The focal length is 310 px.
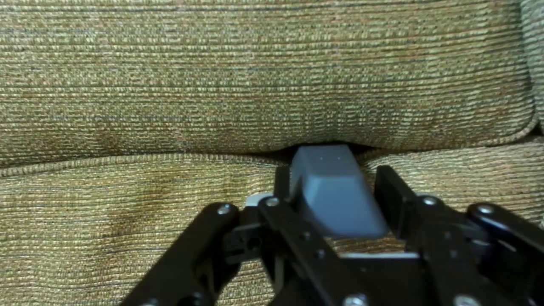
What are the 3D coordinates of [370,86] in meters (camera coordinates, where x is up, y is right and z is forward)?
(0.041, 0.058, 0.188)

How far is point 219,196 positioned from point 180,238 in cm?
10.0

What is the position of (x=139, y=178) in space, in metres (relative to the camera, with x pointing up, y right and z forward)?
(-0.016, -0.087, 0.202)

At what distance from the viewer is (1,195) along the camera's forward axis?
19.4 centimetres

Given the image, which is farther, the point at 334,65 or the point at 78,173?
the point at 78,173

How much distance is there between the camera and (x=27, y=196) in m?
0.196

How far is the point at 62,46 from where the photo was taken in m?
0.179

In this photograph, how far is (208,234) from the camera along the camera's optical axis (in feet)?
0.336

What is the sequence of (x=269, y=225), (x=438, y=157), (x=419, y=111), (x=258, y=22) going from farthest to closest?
(x=438, y=157) → (x=419, y=111) → (x=258, y=22) → (x=269, y=225)

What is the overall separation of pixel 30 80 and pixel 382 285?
0.715ft

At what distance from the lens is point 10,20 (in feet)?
0.572

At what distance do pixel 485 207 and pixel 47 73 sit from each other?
234mm

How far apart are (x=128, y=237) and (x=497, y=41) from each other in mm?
255

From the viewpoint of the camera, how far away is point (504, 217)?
113 millimetres

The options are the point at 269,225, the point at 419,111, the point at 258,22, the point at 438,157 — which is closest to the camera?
the point at 269,225

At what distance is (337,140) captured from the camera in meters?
0.222

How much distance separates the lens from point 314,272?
0.258ft

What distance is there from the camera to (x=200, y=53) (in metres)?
0.180

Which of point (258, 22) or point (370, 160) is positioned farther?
point (370, 160)

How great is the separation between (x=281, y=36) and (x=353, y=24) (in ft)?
0.133

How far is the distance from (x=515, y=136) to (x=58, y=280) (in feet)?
1.031

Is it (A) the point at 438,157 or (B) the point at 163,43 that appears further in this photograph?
(A) the point at 438,157

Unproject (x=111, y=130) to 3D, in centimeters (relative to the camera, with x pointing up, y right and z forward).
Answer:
(1.5, -10.6, 20.5)
